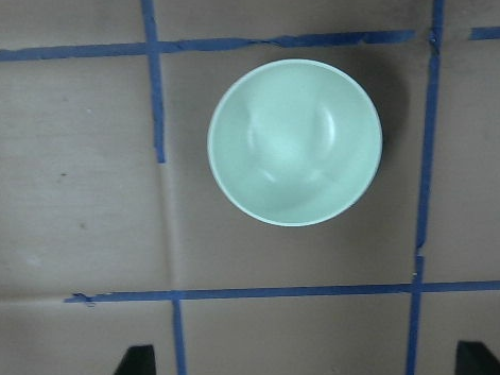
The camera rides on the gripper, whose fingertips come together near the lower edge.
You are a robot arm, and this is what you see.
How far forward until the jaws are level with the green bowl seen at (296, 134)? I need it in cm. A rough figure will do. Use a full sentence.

Along the tool axis, the green bowl seen at (296, 134) sits beyond the tool tip by 28 centimeters.

